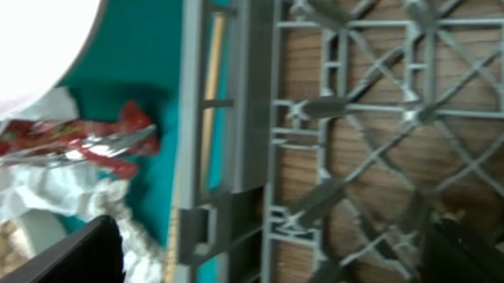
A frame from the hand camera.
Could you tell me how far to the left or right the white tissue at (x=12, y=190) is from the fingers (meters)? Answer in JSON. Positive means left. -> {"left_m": 0.209}
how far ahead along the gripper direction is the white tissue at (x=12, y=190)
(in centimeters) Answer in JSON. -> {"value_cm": 20.7}
